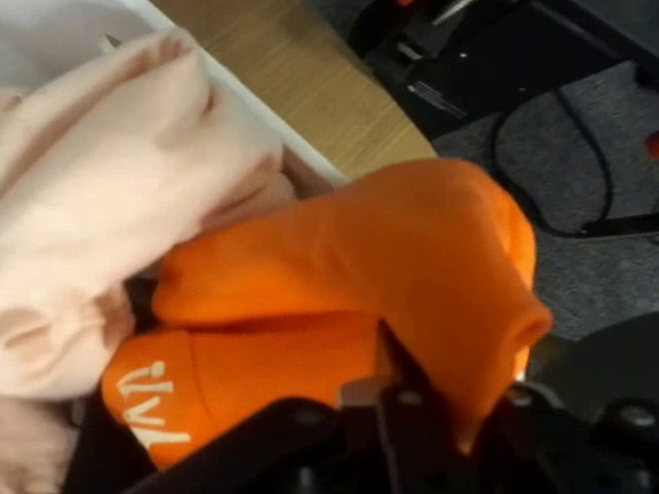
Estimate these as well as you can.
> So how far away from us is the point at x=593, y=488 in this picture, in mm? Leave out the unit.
97
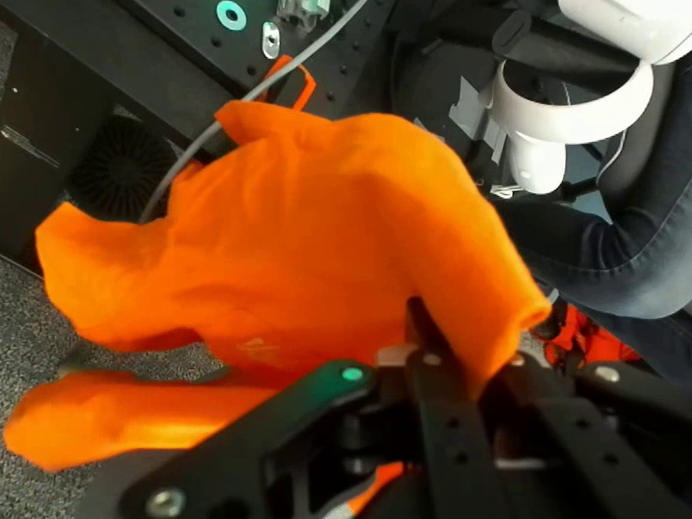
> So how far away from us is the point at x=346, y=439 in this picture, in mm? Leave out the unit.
119
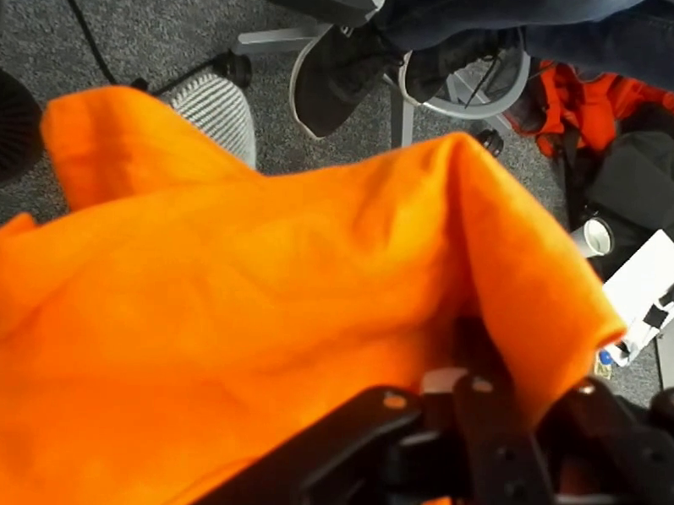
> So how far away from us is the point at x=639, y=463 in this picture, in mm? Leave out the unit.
91
